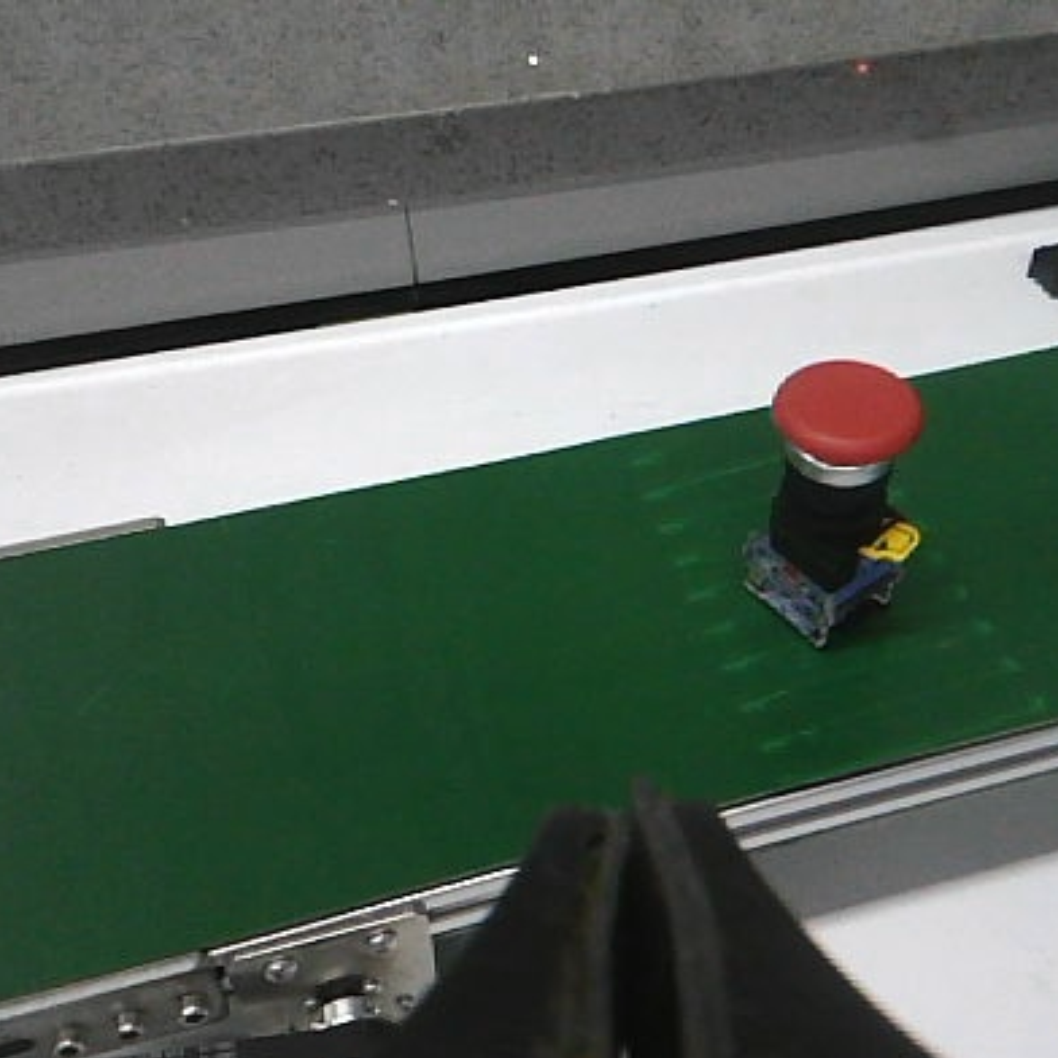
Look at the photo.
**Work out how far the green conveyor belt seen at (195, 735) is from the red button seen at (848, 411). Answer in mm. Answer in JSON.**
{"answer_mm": 193}

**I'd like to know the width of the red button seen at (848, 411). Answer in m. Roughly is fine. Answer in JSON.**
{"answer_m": 0.04}

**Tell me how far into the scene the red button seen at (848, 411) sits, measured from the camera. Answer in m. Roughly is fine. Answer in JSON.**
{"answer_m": 0.32}

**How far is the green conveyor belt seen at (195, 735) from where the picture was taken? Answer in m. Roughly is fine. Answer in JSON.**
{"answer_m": 0.36}

